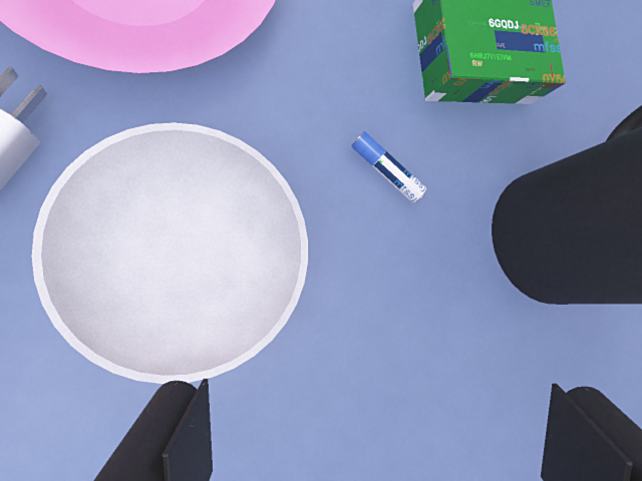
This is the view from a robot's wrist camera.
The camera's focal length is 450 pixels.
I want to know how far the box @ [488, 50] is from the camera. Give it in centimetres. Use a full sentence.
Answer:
Relative to the camera, the box @ [488, 50] sits at a depth of 23.0 centimetres.
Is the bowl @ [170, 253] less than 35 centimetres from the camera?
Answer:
Yes
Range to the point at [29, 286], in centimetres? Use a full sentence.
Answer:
The range from the camera to the point at [29, 286] is 18.5 centimetres.
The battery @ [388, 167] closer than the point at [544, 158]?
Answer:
Yes
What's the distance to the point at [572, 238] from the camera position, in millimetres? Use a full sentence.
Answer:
Relative to the camera, the point at [572, 238] sits at a depth of 196 millimetres.
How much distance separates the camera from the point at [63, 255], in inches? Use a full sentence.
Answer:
The distance between the lens and the point at [63, 255] is 6.8 inches.
